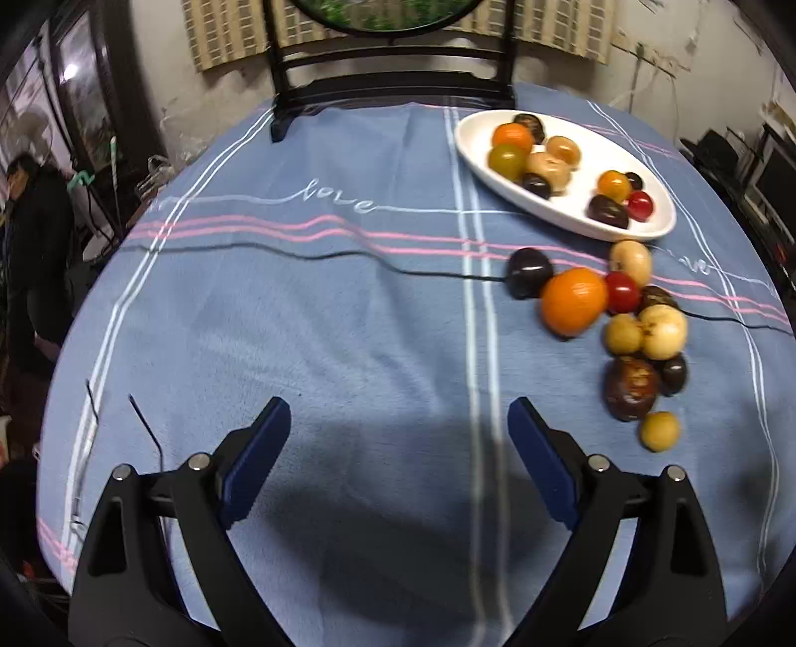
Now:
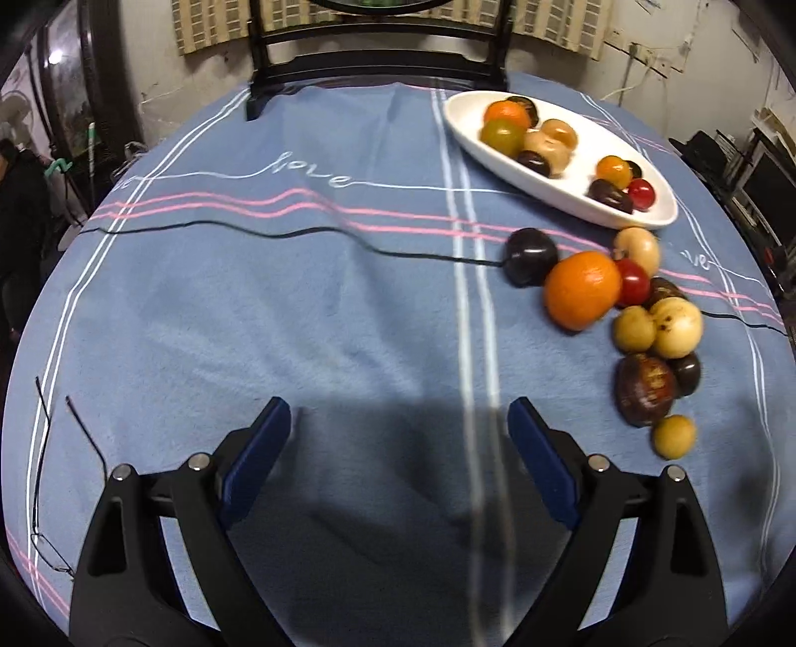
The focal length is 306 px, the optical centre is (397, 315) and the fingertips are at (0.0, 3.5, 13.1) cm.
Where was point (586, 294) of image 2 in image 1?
[575, 306]
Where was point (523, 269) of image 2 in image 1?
[522, 284]
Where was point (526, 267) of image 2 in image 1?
[525, 282]
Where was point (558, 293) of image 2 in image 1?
[551, 305]
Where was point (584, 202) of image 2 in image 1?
[580, 221]
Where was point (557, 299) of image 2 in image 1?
[550, 310]
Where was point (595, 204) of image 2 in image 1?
[591, 223]
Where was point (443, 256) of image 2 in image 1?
[454, 274]
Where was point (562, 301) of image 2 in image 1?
[555, 312]
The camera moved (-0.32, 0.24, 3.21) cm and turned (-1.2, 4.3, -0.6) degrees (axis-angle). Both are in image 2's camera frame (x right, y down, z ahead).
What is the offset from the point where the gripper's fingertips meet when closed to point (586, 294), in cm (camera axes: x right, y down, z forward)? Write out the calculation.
In image 1: (575, 306)
Lens distortion: too large to triangulate
Depth by eye ≈ 12.8 cm
Right of the camera ≈ 9.2 cm
Down from the camera ≈ -1.0 cm
From the fingertips = (right, down, depth) - fingertips = (9.2, -1.0, 12.8) - (0.0, 3.5, 13.1) = (9.2, -4.5, -0.3) cm
Between the fingers? no
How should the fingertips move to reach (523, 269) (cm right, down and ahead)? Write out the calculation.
In image 1: (522, 284)
Lens distortion: small
Without the rotation = (522, 284) rotated by (1.2, -4.3, 0.6) degrees = (497, 280)
Parallax in x = 497 - 523 = -26 px
Pixels from centre = 497 - 397 = 100 px
Depth = (focal length × move right - pixels from centre × move ahead) / parallax = (306 × (-0.32) - 100 × 3.21) / (-26) = (-97.92 - 321) / (-26) = -418.92 / (-26) = 16.1 cm
Right of the camera ≈ 7.1 cm
Down from the camera ≈ -2.6 cm
From the fingertips = (right, down, depth) - fingertips = (7.1, -2.6, 16.1) - (0.0, 3.5, 13.1) = (7.1, -6.1, 3.0) cm
Between the fingers? no
